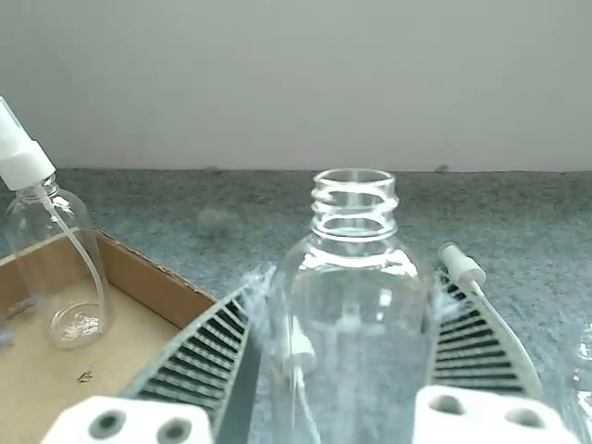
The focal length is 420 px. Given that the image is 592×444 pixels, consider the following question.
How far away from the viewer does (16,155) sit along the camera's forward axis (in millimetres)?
197

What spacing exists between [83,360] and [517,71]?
464 millimetres

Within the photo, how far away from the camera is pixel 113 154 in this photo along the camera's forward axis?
0.45 metres

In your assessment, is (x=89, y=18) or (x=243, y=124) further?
(x=243, y=124)

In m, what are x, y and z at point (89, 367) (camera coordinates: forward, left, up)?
(0.245, 0.120, -0.085)

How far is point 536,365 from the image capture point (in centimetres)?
26.5

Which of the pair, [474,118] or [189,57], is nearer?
[189,57]

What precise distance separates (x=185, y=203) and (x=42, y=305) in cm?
17.9

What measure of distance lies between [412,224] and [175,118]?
0.855 feet

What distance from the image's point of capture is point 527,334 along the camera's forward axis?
28.7 centimetres

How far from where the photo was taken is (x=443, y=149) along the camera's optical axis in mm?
476

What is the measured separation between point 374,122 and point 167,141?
222mm

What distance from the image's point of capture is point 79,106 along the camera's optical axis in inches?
16.40

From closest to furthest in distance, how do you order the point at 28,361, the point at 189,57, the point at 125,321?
the point at 28,361, the point at 125,321, the point at 189,57

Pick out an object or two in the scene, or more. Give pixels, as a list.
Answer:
- clear plastic bottle (356,314)

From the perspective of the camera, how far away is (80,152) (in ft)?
1.45

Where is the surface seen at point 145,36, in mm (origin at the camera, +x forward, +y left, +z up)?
(386, 138, 170)

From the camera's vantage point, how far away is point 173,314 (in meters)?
0.27
